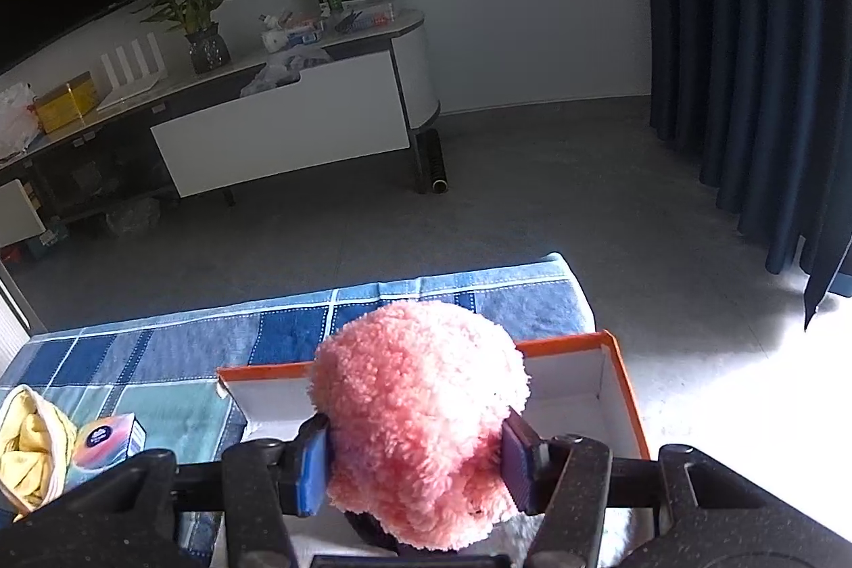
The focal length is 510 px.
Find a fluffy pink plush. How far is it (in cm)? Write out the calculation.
Position in the image: (416, 386)
Endpoints: (326, 414), (499, 432)
Apparent size = sqrt((499 - 326)**2 + (432 - 414)**2) = 174 px
True size ~ 4.2 cm
Depth = focal length * true size / apparent size = 510 * 4.2 / 174 = 12.3 cm
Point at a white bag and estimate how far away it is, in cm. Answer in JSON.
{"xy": [7, 127], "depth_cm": 115.7}
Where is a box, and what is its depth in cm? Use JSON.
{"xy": [67, 103], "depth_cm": 123.6}
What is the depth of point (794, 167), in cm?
67.4
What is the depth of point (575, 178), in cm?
120.9
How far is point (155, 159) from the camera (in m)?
1.281
